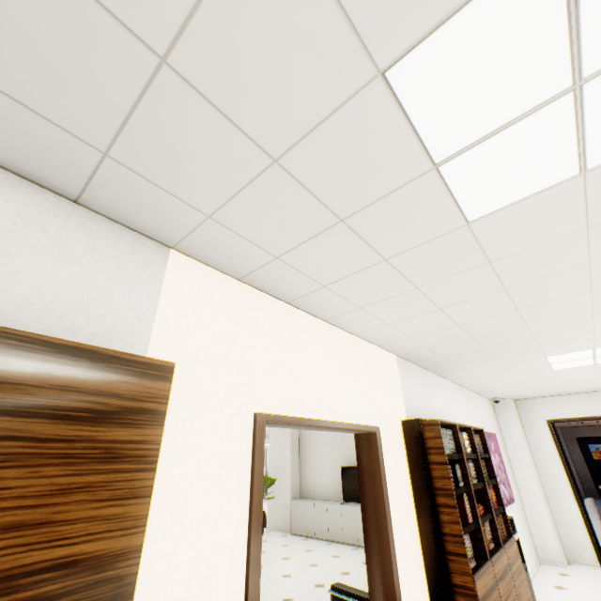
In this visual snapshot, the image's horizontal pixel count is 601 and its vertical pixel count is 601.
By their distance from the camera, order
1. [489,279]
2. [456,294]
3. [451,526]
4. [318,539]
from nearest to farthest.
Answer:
[489,279] → [456,294] → [451,526] → [318,539]

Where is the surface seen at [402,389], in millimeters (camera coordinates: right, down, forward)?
(1239, 1079, 3654)

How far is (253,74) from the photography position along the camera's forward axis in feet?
3.30

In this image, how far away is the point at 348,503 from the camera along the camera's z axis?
771 centimetres

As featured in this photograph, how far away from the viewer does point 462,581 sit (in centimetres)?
256

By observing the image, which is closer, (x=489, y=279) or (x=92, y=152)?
(x=92, y=152)

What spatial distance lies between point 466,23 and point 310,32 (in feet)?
1.52

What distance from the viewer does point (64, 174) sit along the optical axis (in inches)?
52.7

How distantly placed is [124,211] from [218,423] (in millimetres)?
1238

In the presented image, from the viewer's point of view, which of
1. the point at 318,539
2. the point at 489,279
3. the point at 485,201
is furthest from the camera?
the point at 318,539

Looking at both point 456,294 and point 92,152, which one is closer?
point 92,152

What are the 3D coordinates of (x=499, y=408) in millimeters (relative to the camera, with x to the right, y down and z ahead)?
(4632, 2507, 7008)

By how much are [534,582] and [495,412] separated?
3.00m

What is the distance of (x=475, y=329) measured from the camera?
3.08m

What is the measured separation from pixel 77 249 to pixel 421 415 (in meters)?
3.92

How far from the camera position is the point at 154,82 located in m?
1.02

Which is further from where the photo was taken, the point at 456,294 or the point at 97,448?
the point at 456,294

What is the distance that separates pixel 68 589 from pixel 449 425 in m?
3.70

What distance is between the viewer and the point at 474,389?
19.4ft

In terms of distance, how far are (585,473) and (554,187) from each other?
19856 mm

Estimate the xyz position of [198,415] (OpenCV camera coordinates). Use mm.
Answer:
(-548, 619, 1617)

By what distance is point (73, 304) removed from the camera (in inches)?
53.0

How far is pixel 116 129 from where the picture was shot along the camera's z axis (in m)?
1.16
